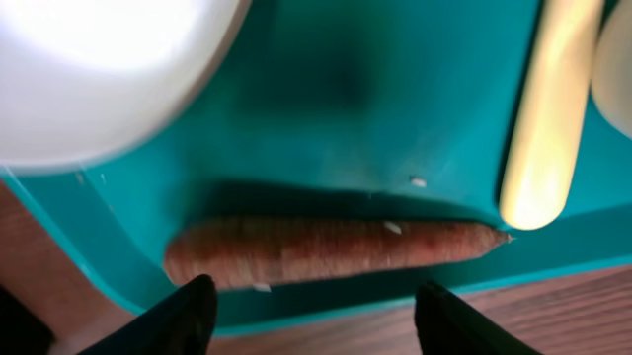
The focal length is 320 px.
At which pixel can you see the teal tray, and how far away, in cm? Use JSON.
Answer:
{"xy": [375, 118], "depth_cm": 11.0}

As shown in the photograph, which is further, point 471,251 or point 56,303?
point 56,303

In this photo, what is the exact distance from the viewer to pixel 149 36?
0.101 meters

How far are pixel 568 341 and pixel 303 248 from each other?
14.7 cm

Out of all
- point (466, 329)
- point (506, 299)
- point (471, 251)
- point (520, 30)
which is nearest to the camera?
point (466, 329)

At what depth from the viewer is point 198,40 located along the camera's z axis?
101 millimetres

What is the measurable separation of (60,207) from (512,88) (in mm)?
172

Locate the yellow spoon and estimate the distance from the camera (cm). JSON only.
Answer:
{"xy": [548, 118], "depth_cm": 9.9}

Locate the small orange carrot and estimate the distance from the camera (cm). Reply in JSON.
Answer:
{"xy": [331, 250], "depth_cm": 12.3}

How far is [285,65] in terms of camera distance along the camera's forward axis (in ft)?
0.341

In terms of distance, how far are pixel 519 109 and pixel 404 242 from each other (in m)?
0.061

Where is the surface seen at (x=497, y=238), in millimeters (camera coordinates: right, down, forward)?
(71, 24, 126)

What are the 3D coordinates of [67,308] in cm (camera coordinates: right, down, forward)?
(-13.1, 6.8, 16.7)

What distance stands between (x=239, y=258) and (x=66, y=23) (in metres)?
0.096

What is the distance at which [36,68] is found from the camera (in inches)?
4.14

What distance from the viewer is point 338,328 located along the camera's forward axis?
16.3 cm

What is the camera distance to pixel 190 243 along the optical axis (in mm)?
126

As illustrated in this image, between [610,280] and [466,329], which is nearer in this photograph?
[466,329]

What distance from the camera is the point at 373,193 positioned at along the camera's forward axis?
0.125 meters

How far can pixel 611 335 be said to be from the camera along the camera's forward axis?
15.5 centimetres
